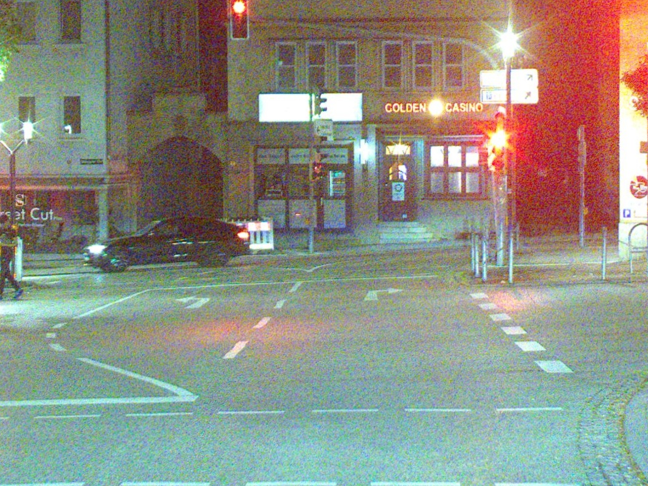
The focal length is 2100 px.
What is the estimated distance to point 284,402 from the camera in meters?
17.0

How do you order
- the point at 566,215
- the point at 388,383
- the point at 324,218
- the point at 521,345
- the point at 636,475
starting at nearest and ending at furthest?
the point at 636,475 → the point at 388,383 → the point at 521,345 → the point at 324,218 → the point at 566,215

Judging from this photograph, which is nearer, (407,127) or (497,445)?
(497,445)

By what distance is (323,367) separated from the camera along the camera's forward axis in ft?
68.0

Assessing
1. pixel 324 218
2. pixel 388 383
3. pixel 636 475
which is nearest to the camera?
pixel 636 475

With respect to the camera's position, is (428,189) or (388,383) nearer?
(388,383)

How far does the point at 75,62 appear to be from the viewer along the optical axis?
68.7 m

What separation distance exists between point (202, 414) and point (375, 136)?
53418mm

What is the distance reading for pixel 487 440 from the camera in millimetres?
14245

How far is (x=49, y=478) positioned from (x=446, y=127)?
57170mm

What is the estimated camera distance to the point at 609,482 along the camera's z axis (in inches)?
478

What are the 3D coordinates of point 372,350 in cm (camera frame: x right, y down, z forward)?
(53, 117, 2301)

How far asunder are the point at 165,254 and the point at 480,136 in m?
14.4

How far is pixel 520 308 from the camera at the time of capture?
3135 centimetres

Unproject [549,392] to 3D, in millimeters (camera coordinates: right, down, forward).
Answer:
(1876, 1234, 17443)

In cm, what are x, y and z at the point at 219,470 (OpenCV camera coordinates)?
(-63, 136, 1267)

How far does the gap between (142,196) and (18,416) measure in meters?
54.2

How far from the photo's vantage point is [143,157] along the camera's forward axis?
69828 mm

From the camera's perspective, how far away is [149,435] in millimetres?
14616

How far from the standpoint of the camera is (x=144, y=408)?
16.7 metres

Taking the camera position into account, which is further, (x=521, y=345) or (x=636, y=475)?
(x=521, y=345)

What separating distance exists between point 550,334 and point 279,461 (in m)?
12.3

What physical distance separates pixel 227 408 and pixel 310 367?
4289 mm
